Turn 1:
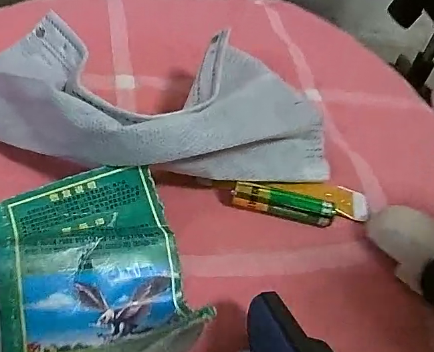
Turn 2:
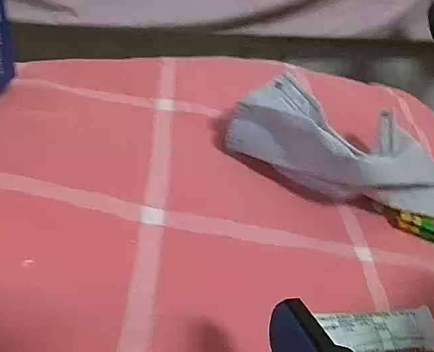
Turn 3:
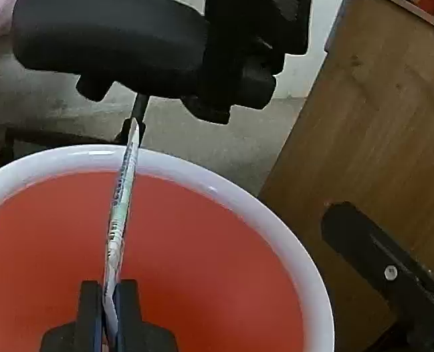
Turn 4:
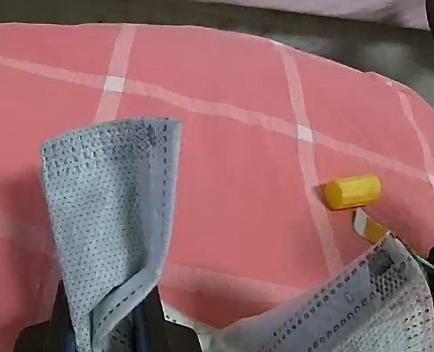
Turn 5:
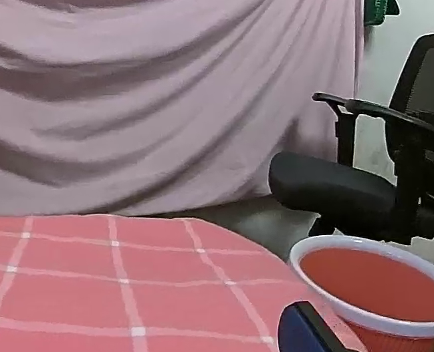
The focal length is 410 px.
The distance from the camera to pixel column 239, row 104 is 1300 mm.
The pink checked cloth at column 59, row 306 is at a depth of 282 mm.
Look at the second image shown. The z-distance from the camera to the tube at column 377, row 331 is 148 mm.
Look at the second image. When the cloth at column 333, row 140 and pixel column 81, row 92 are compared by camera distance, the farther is pixel column 81, row 92.
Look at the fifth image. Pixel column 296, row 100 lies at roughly 1379 mm from the camera.
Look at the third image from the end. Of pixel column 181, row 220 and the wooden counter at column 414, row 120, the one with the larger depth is the wooden counter at column 414, row 120.
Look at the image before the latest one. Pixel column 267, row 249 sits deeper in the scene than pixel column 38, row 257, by 36 mm.
